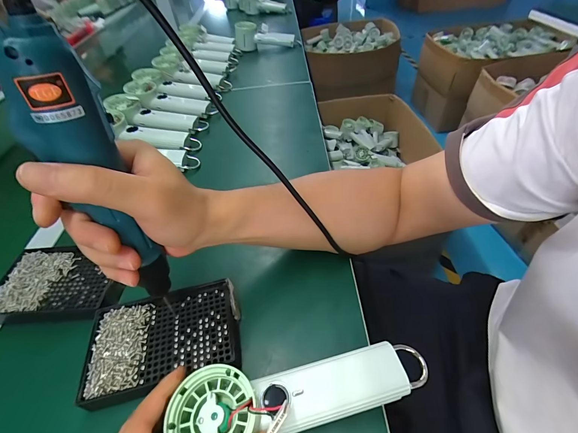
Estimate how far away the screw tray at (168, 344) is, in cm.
28.2
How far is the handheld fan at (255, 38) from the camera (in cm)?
86.8
